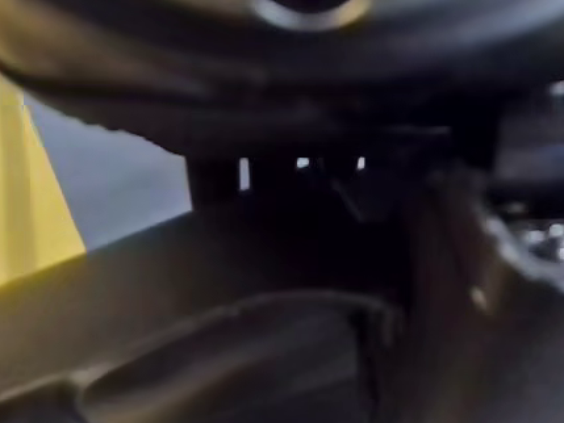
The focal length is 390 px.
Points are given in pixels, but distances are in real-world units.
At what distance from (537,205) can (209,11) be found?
4.8cm

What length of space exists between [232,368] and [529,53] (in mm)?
92

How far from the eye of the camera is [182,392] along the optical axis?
11.1 centimetres

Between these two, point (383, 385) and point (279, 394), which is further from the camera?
point (279, 394)

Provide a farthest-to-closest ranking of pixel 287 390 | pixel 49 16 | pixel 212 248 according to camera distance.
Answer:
pixel 287 390 → pixel 212 248 → pixel 49 16

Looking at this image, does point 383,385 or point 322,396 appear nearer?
point 383,385

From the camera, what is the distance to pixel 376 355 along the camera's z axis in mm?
73

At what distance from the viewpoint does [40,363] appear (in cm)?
7.7

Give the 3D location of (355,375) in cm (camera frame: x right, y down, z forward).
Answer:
(2.1, 4.7, 11.0)

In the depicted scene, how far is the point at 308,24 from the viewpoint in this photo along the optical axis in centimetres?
4.9

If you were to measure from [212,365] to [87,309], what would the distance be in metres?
0.036

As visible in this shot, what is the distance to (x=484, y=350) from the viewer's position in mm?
50

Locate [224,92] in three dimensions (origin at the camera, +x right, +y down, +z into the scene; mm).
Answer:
(-7, -15, 52)

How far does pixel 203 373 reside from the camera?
0.103 metres

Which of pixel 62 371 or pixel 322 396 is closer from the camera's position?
pixel 62 371

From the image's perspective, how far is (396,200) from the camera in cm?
6.4

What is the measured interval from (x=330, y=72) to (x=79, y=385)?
4.06 inches

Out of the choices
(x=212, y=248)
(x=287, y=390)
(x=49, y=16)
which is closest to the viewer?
(x=49, y=16)

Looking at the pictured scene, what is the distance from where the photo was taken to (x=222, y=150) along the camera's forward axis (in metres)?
0.064

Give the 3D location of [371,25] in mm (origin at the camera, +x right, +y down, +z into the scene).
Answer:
(11, -22, 49)

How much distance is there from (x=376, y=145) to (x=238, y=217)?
0.028 meters

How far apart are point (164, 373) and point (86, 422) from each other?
34 mm

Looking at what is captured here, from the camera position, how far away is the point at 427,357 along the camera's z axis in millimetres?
59
